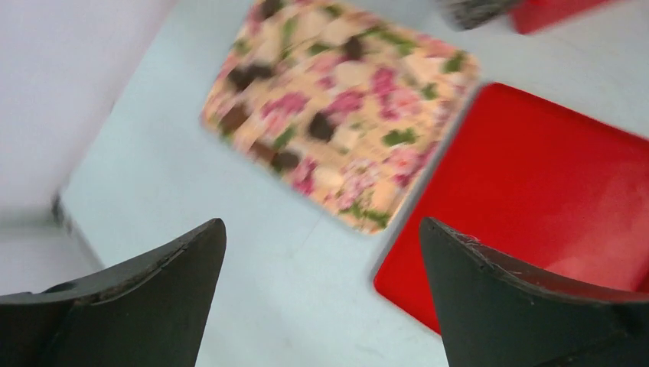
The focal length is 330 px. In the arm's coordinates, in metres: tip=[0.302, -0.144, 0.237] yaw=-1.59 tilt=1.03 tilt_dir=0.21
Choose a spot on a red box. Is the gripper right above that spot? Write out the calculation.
Red box: at (530, 23)
Going straight down, the gripper lands at: (399, 220)
Error right in the image ≈ 0.132 m
Error up in the image ≈ 0.182 m
Image right, in the arm's axes = (cos(yaw), sin(yaw)) = (cos(-1.59), sin(-1.59)) = (-0.019, -1.000)
Image up, in the arm's axes = (-sin(yaw), cos(yaw)) = (1.000, -0.019)
Move = error right · image right + error up · image up = 0.132 · (-0.019, -1.000) + 0.182 · (1.000, -0.019) = (0.179, -0.135) m
Goal = tip + move = (0.302, -0.144) + (0.179, -0.135) = (0.481, -0.279) m
Length of the move = √(0.179² + (-0.135)²) = 0.224 m
Lined up (within 0.02 m)? 0.224 ≥ 0.02, so no
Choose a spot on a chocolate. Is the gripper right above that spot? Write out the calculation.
Chocolate: at (321, 129)
Going straight down, the gripper lands at: (399, 220)
Error right in the image ≈ -0.089 m
Error up in the image ≈ 0.109 m
Image right, in the arm's axes = (cos(yaw), sin(yaw)) = (cos(-1.59), sin(-1.59)) = (-0.019, -1.000)
Image up, in the arm's axes = (-sin(yaw), cos(yaw)) = (1.000, -0.019)
Move = error right · image right + error up · image up = -0.089 · (-0.019, -1.000) + 0.109 · (1.000, -0.019) = (0.111, 0.087) m
Goal = tip + move = (0.302, -0.144) + (0.111, 0.087) = (0.413, -0.057) m
Length of the move = √(0.111² + 0.087²) = 0.141 m
Lined up (within 0.02 m)? 0.141 ≥ 0.02, so no
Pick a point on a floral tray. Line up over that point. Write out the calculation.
Floral tray: at (337, 97)
Going straight down, the gripper lands at: (399, 220)
Error right in the image ≈ -0.068 m
Error up in the image ≈ 0.146 m
Image right, in the arm's axes = (cos(yaw), sin(yaw)) = (cos(-1.59), sin(-1.59)) = (-0.019, -1.000)
Image up, in the arm's axes = (-sin(yaw), cos(yaw)) = (1.000, -0.019)
Move = error right · image right + error up · image up = -0.068 · (-0.019, -1.000) + 0.146 · (1.000, -0.019) = (0.147, 0.065) m
Goal = tip + move = (0.302, -0.144) + (0.147, 0.065) = (0.449, -0.079) m
Length of the move = √(0.147² + 0.065²) = 0.161 m
Already lined up (within 0.02 m)? 0.161 ≥ 0.02, so no
